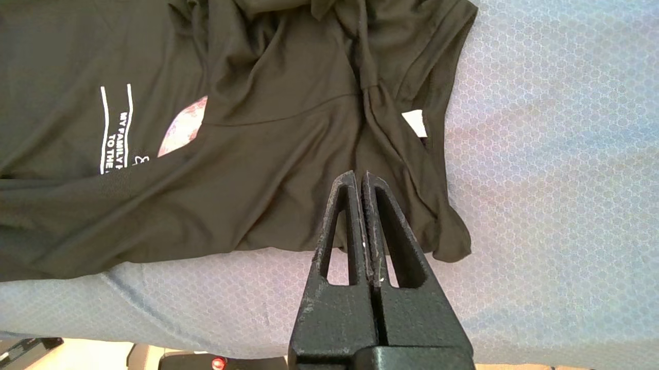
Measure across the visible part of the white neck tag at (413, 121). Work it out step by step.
True size ≈ 2.2 cm
Edges: (411, 111), (417, 136)
Size in the image = √((417 - 411)² + (136 - 111)²) = 26 px
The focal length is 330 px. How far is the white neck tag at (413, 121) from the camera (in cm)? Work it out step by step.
Distance from the camera = focal length × true size / size in the image = 330 × 2.2 / 26 = 27.9 cm
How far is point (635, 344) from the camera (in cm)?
25.7
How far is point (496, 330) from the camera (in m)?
0.280
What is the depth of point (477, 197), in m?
0.280
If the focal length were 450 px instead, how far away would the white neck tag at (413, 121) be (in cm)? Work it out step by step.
Distance from the camera = focal length × true size / size in the image = 450 × 2.2 / 26 = 38.1 cm
